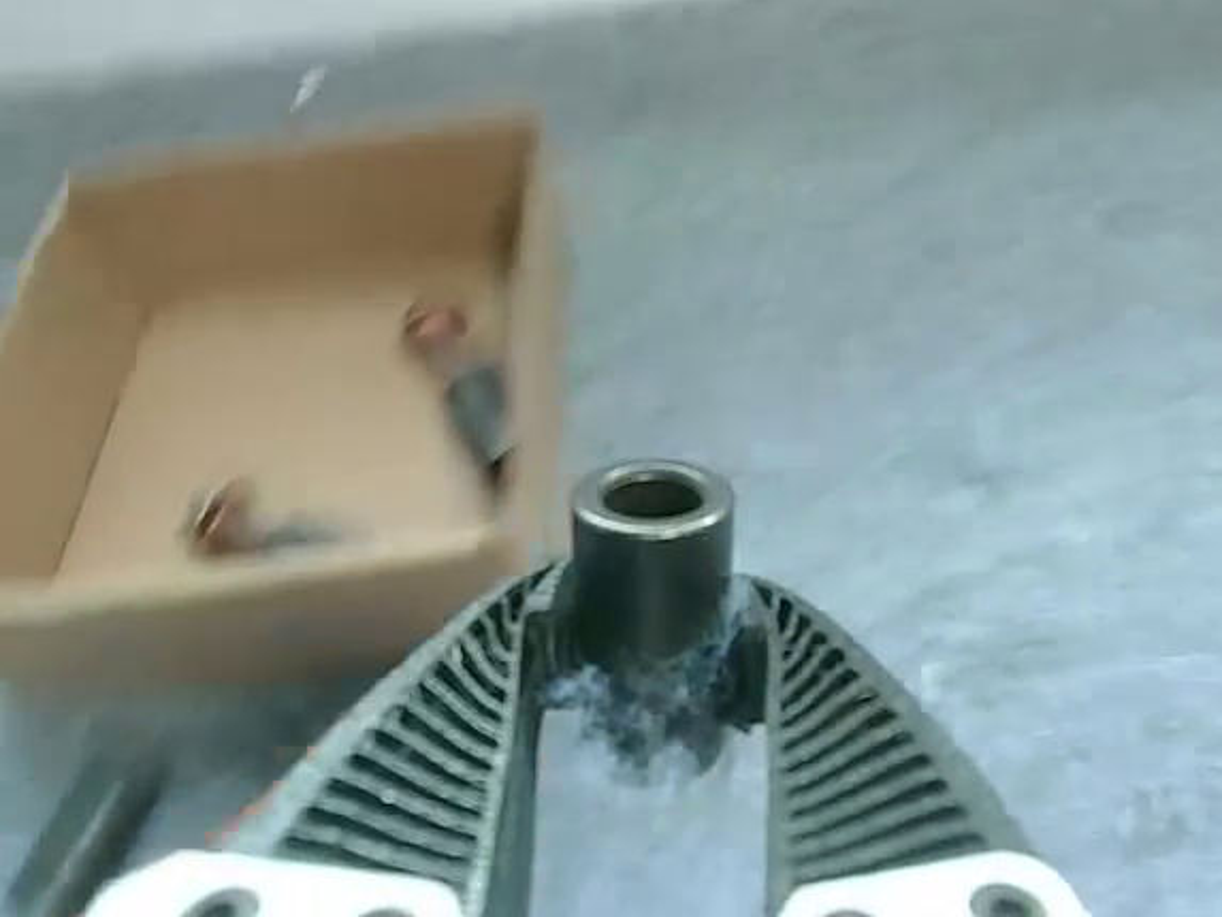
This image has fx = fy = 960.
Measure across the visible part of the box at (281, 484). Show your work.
True size ≈ 16.3 cm
Edge pixels: (281, 143), (281, 677)
Apparent size = 677 − 143 = 534 px
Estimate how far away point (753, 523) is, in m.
0.265
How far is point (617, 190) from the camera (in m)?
0.353
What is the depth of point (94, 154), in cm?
40.9
